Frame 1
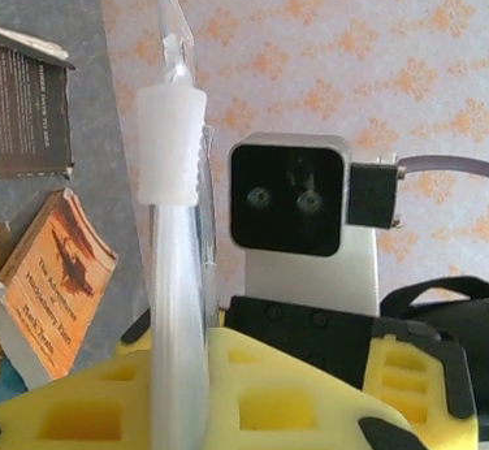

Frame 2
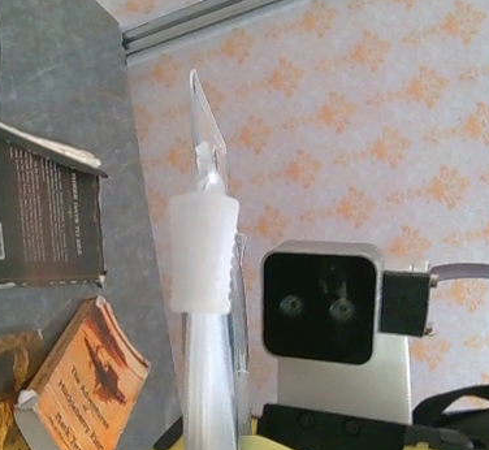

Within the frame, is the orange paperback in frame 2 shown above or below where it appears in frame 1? below
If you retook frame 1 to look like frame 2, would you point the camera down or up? up
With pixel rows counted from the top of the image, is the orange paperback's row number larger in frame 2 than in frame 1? yes
